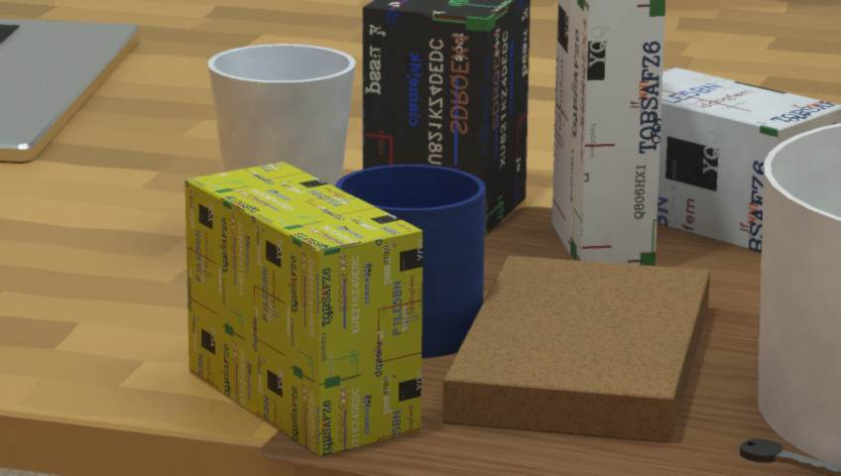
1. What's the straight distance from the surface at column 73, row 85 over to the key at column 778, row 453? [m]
Around 0.69 m
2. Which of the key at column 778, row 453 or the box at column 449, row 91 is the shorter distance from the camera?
The key
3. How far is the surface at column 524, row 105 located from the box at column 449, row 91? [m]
Around 0.07 m
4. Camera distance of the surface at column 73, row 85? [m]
Around 1.70 m
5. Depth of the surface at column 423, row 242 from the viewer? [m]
Around 1.25 m
